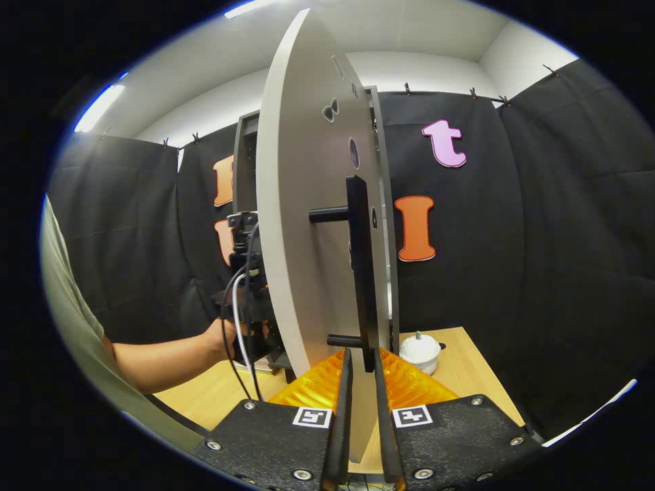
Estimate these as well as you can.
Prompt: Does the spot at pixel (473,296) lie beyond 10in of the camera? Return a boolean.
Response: True

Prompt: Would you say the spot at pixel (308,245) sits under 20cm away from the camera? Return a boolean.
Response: True

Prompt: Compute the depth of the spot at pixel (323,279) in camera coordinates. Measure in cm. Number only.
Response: 14.2

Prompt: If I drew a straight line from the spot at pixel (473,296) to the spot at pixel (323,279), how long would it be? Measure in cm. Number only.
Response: 73.0

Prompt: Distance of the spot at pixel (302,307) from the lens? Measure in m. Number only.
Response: 0.117

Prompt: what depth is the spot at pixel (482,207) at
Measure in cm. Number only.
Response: 59.2

